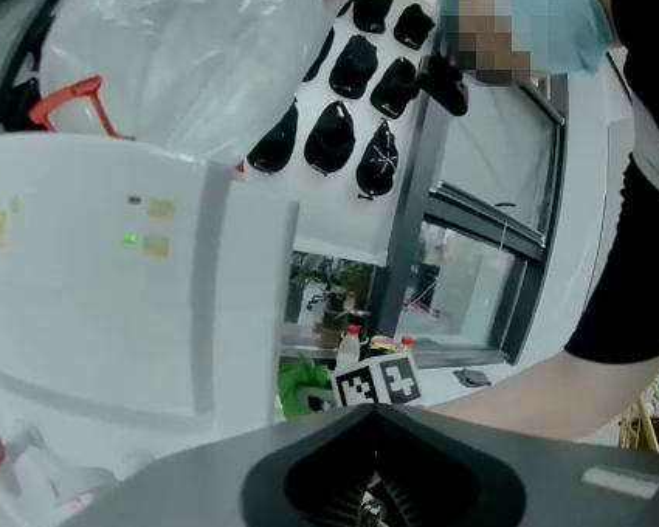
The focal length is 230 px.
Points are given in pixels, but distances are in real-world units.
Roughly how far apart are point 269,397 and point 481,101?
1195 mm

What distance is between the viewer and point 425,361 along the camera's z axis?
862 millimetres

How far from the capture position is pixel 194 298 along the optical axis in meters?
0.079

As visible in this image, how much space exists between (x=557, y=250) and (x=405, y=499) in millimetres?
1419

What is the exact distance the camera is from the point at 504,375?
2.789 ft

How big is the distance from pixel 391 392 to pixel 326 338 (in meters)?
0.693

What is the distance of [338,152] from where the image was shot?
0.694m

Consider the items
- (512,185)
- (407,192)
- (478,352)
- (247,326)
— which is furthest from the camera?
(478,352)

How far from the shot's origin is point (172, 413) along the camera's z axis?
8.2 centimetres

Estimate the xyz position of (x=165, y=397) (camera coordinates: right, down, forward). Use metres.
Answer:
(-0.070, 0.052, 0.080)

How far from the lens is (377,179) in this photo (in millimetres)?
738

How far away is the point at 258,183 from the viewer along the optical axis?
2.346 feet

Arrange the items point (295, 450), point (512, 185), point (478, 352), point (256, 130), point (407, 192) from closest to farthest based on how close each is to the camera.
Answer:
point (295, 450) → point (256, 130) → point (407, 192) → point (512, 185) → point (478, 352)

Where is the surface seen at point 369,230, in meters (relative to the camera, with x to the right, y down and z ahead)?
(0.137, -0.117, 0.801)

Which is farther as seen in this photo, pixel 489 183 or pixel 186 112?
pixel 489 183

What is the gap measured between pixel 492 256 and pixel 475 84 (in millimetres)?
799

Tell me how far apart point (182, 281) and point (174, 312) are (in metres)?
0.012

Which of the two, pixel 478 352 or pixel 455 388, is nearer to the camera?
pixel 455 388

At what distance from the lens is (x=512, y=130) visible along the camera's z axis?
814mm

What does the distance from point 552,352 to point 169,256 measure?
1392 mm

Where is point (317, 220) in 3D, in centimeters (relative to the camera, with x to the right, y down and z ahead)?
(-4.2, -13.9, 76.9)

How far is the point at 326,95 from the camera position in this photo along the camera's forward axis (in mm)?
707

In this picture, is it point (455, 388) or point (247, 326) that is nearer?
point (247, 326)
